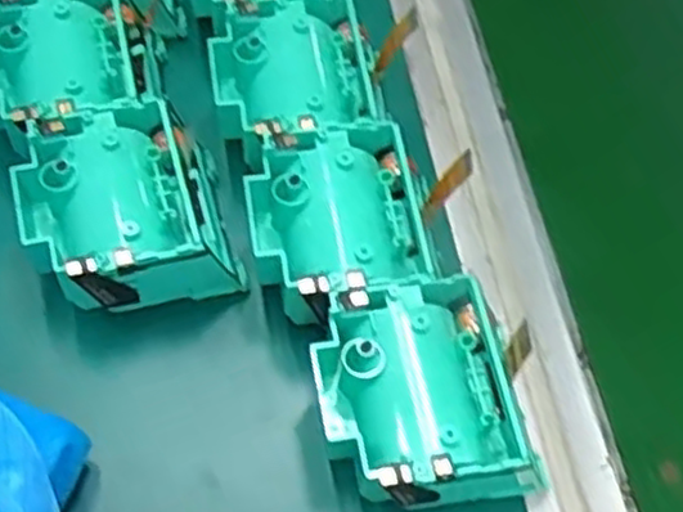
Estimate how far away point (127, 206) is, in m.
0.33
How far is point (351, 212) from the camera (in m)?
0.33
